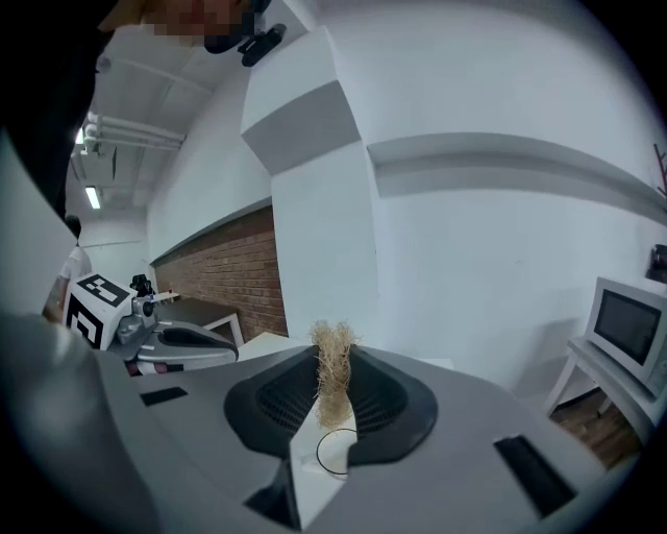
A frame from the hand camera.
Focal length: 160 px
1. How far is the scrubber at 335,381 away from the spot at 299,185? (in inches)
23.1 in.
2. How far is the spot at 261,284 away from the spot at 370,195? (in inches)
33.4 in.
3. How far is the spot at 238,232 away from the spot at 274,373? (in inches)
46.0 in.
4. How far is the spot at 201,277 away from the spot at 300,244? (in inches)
59.2 in.
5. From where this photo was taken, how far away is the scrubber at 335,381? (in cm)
9.4 cm.
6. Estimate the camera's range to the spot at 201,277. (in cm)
135.9 cm.
